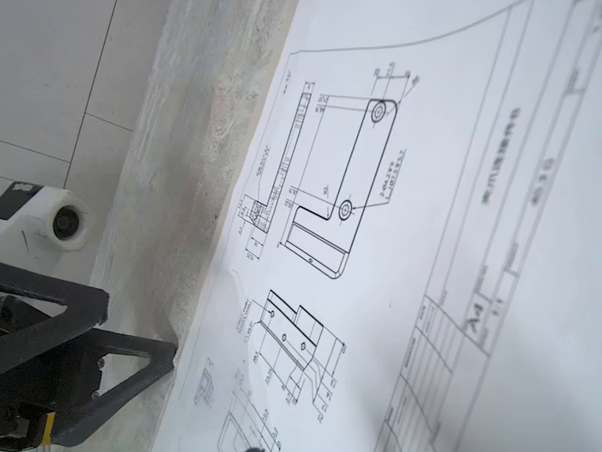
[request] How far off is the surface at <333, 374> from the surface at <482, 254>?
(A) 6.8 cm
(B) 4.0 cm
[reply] (A)
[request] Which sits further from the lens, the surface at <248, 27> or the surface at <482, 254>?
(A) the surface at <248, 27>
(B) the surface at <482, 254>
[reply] (A)
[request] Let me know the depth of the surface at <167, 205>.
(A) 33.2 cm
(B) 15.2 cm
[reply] (A)
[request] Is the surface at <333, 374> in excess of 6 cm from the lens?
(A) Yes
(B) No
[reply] (A)
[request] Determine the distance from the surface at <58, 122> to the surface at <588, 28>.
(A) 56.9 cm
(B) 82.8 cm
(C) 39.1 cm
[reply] (A)
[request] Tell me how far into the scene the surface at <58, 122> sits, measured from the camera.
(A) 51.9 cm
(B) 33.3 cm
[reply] (A)
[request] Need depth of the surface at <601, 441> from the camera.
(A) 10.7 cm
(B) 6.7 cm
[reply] (B)
